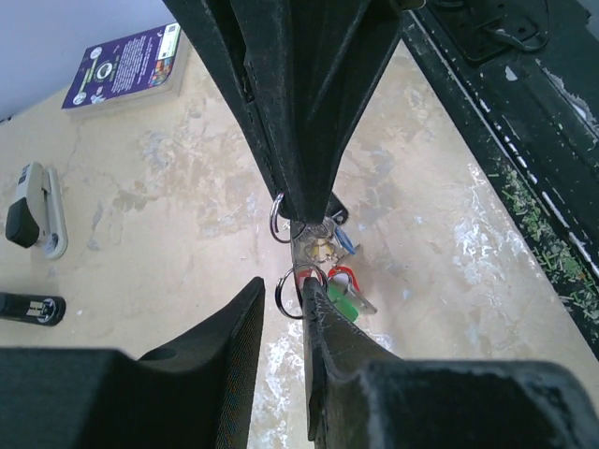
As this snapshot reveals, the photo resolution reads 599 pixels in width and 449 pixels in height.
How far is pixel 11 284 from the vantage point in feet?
1.627

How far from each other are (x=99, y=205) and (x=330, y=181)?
18.01 inches

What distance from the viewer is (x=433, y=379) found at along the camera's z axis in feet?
0.104

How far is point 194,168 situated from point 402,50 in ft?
0.931

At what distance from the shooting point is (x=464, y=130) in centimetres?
35.9

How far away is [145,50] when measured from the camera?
1.768 feet

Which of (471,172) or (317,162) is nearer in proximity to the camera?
(317,162)

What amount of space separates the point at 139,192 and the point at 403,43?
37.2 centimetres

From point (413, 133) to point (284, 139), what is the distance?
0.969 ft

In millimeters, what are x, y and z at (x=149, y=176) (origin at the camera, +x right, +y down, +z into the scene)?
(-203, -67, 476)

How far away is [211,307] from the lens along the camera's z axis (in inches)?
14.99

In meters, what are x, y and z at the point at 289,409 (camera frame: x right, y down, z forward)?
(-0.013, 0.161, 0.321)

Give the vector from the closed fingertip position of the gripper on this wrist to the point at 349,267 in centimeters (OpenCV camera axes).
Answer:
(5.1, 1.3, 19.7)

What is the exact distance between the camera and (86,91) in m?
0.552

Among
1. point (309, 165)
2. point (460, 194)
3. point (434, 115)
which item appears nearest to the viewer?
point (309, 165)

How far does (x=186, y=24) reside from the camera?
0.329ft

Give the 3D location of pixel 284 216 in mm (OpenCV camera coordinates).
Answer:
(-7, -4, 135)

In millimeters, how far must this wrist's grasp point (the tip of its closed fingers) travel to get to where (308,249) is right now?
19

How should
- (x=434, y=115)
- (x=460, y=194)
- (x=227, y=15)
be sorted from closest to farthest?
(x=227, y=15) → (x=460, y=194) → (x=434, y=115)

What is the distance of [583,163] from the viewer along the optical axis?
30.5 centimetres

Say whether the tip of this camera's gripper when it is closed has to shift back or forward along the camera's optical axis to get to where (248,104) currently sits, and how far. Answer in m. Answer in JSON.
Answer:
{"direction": "back", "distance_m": 0.039}

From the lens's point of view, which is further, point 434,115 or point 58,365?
point 434,115

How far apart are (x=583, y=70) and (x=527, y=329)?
24.1cm

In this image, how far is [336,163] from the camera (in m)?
0.134

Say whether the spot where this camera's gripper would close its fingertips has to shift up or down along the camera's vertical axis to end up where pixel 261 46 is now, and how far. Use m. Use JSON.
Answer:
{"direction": "up", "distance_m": 0.072}

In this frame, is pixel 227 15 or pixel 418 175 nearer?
pixel 227 15

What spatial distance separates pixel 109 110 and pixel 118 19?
6.80 inches
